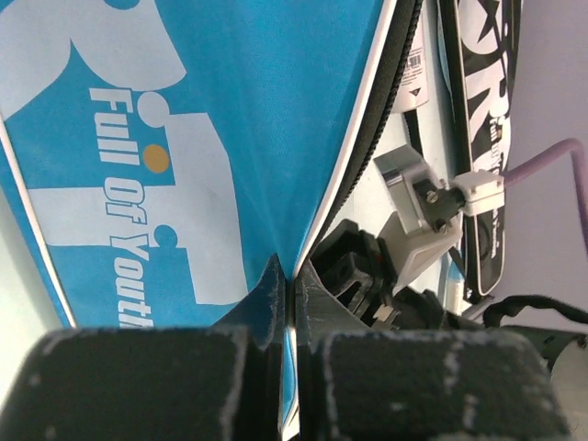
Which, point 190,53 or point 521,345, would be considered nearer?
point 521,345

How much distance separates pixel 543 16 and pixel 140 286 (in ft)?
2.557

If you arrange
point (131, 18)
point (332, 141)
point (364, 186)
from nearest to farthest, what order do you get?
point (332, 141) → point (131, 18) → point (364, 186)

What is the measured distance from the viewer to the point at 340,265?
22.1cm

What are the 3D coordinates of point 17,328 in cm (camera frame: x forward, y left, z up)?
(18.7, 14.5, -5.7)

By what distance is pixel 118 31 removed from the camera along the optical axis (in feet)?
0.439

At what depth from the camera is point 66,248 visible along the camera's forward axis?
0.172 m

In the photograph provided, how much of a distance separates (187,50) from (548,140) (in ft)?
2.369

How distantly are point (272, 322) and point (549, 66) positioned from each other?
2.512 ft

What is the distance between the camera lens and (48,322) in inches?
7.74

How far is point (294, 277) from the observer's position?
119 mm

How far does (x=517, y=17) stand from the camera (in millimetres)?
489

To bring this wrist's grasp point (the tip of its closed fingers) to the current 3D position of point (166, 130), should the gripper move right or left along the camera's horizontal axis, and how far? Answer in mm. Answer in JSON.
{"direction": "left", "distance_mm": 49}

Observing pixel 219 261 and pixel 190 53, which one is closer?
pixel 190 53

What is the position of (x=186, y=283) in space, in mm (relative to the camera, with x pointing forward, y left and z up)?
(167, 50, -30)

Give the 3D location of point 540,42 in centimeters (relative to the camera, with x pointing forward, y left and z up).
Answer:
(63.0, -43.6, 31.1)

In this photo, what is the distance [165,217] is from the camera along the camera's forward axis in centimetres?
15.8

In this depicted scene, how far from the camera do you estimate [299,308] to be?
0.093 metres

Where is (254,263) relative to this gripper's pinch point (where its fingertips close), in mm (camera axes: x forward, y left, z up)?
(1, 15, -1)

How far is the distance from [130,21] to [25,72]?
52 mm

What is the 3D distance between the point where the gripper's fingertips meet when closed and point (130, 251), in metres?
0.076

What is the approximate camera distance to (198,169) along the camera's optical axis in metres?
0.147

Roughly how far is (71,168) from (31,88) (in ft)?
0.112

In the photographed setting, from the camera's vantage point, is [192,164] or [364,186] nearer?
[192,164]

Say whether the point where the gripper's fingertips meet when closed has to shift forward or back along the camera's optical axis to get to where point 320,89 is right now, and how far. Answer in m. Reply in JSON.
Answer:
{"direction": "back", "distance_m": 0.043}

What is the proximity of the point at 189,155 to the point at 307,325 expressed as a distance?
0.094m

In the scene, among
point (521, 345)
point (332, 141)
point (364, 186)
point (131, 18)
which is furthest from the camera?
point (364, 186)
